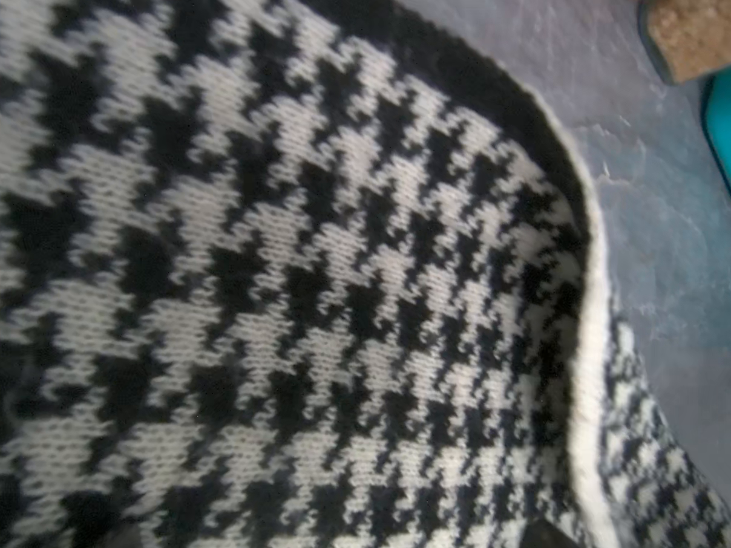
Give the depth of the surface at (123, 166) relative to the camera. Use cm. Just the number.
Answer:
8.3
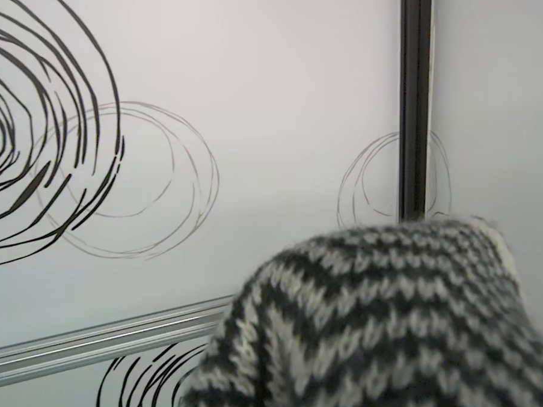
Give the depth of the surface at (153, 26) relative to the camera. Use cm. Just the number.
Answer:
47.0
